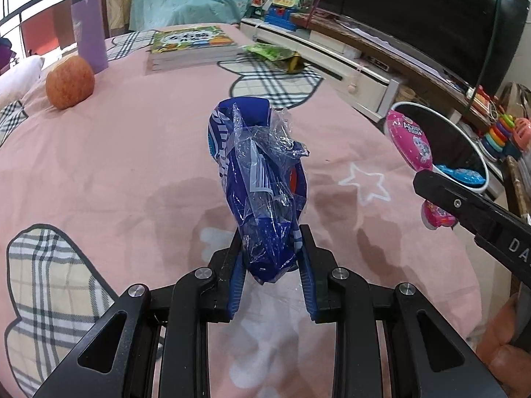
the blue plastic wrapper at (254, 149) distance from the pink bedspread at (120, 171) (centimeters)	16
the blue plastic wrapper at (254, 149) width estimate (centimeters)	4
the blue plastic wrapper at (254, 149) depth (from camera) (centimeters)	10
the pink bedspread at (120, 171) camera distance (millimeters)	185
